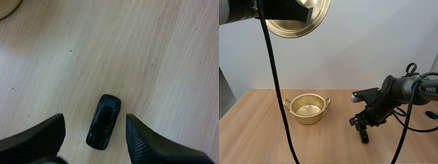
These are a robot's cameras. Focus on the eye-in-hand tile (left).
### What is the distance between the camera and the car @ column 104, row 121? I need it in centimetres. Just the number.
15.4

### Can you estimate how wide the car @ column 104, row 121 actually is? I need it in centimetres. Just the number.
2.7

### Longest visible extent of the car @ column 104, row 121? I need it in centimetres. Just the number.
6.5

